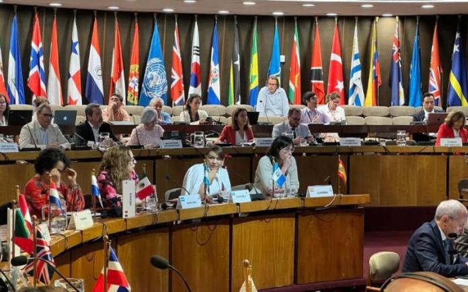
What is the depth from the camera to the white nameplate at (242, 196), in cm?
593.4
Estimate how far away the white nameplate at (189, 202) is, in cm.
552.0
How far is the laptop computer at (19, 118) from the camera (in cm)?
882.0
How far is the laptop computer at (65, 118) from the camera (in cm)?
882.8
